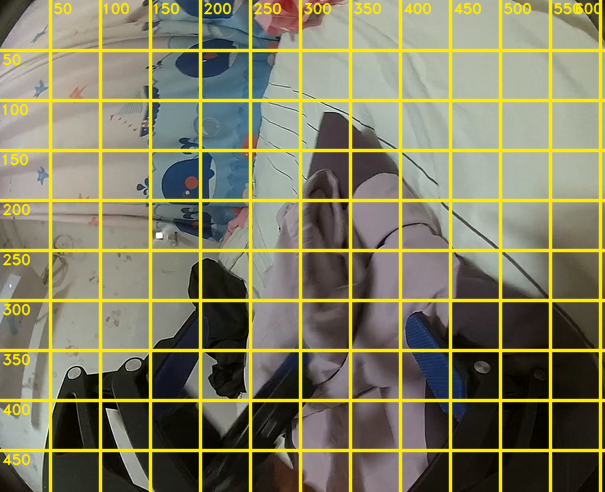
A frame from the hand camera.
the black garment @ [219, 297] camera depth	34.6 in
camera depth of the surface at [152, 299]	48.1 in
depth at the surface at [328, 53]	12.5 in
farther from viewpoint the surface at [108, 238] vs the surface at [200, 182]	the surface at [108, 238]
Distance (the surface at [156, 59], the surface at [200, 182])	22.3 in
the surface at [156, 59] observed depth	22.7 in
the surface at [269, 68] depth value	27.7 in
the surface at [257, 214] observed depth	33.2 in
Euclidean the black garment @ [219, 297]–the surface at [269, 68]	34.6 in
